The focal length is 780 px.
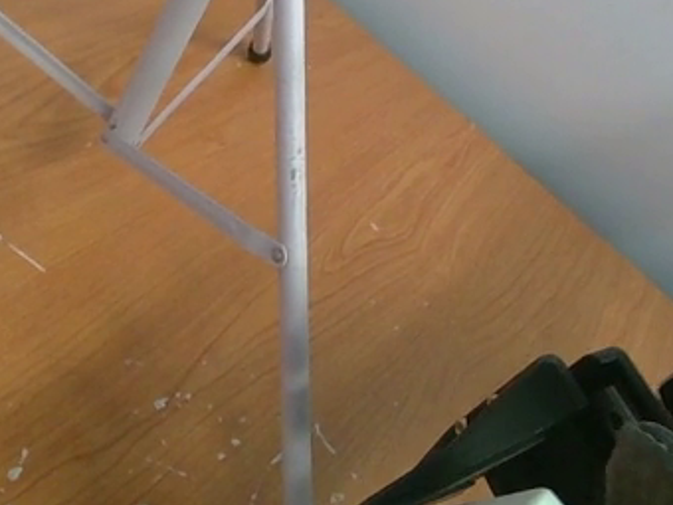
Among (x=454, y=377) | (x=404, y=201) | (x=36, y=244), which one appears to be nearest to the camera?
(x=36, y=244)

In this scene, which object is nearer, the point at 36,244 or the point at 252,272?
the point at 36,244

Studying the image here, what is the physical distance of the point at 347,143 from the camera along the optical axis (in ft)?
2.092

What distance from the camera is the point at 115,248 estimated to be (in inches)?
17.30

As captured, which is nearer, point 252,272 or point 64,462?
point 64,462

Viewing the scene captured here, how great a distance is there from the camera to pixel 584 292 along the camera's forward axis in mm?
683

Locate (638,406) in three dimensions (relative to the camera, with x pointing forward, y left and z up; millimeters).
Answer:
(262, -96, -49)

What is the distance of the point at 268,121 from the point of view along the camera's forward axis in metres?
0.598

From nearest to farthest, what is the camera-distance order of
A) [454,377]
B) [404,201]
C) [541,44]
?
[454,377]
[404,201]
[541,44]

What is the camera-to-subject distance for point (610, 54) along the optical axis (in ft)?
2.401

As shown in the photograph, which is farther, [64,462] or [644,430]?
[64,462]

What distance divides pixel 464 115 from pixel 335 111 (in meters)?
0.181

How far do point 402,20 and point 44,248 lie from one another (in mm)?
521

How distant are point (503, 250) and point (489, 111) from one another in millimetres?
205

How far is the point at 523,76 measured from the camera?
0.778 metres

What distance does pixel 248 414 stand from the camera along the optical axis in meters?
0.420

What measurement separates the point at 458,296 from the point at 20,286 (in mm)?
320

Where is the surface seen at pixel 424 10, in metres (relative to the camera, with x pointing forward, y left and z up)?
(0.798, -0.091, 0.251)

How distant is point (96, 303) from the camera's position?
1.342 ft

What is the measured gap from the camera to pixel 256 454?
1.337ft

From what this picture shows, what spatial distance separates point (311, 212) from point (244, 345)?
0.457 ft

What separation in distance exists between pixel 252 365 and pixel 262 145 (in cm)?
19.5

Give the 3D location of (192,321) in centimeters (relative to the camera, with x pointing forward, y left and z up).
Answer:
(43.8, 8.2, -3.9)
